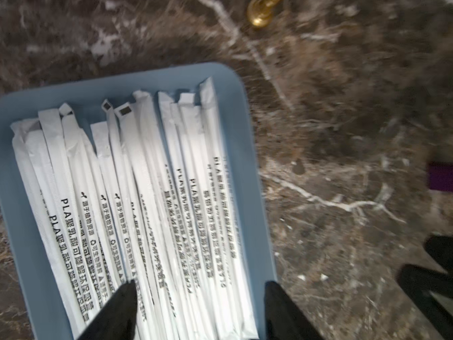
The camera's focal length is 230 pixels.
How far in front of the end effector tip, along its axis, is the purple cube in centimetres? Reply in plain English.

Estimated 15.8 cm.

In this wrist-cam shot, is the purple cube on the left or the right side of the fingers? Reply in plain English.

For the purple cube, it's right.

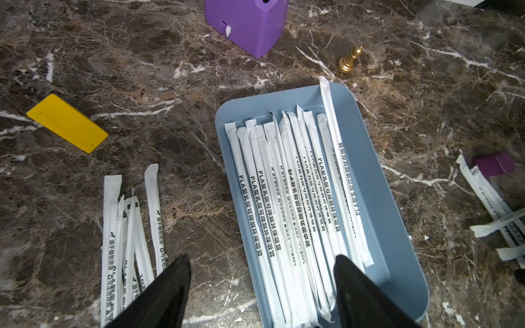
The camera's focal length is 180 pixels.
How far in front of the end effector tip, along its axis, is the flat yellow block in centimetres? Reply in plain English.

Estimated 12.6 cm.

In this wrist-cam shot, is the chess pawn on the left or the right side of the fingers? Reply in plain English.

For the chess pawn, it's right.

